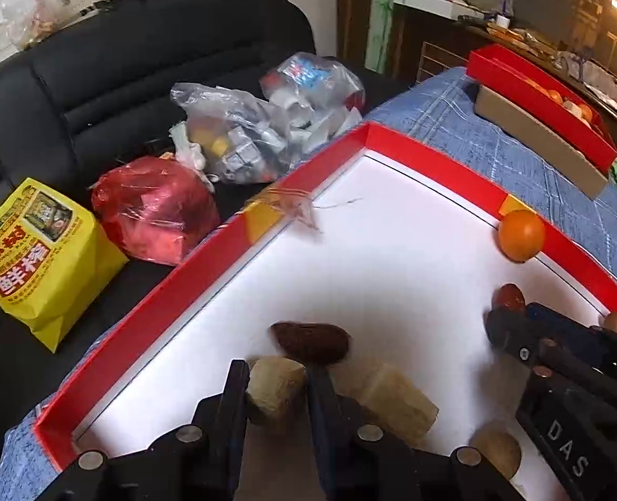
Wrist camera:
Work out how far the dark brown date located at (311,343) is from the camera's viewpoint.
Estimated at 0.123 m.
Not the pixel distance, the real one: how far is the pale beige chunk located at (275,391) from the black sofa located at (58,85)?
~0.895 m
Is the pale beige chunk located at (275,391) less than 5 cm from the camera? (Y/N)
N
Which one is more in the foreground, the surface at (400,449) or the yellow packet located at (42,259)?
Going with the surface at (400,449).
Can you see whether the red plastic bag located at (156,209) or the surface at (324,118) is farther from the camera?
The surface at (324,118), I'd say.
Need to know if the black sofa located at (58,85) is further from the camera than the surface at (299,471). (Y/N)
Y
